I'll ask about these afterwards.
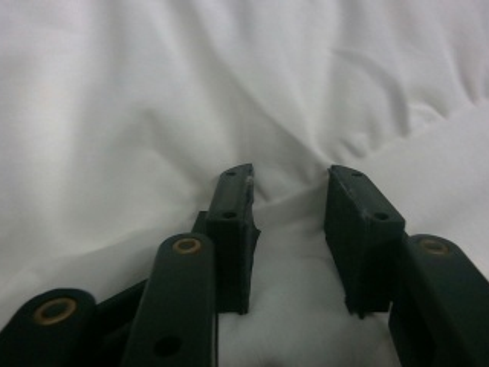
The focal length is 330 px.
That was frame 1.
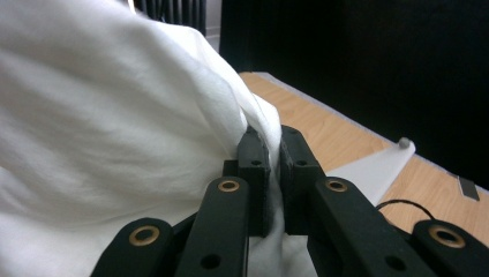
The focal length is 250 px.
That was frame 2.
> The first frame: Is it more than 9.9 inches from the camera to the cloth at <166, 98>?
No
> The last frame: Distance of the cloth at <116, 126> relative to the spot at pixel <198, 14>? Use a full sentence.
The spot at pixel <198, 14> and the cloth at <116, 126> sit about 98.0 inches from each other.
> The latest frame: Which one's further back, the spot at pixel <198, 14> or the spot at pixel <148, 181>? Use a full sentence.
Measured from the camera, the farther of the spot at pixel <198, 14> and the spot at pixel <148, 181> is the spot at pixel <198, 14>.
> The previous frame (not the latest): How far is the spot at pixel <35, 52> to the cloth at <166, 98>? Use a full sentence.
The 3D distance between the spot at pixel <35, 52> and the cloth at <166, 98> comes to 2.6 inches.
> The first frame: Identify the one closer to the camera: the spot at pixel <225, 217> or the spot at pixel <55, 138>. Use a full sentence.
Of the spot at pixel <55, 138> and the spot at pixel <225, 217>, the one nearer the lens is the spot at pixel <225, 217>.
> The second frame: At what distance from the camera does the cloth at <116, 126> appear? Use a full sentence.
The cloth at <116, 126> is at a depth of 4.5 inches.
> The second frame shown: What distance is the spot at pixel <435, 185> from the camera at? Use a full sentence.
Measured from the camera, the spot at pixel <435, 185> is 15.1 inches away.
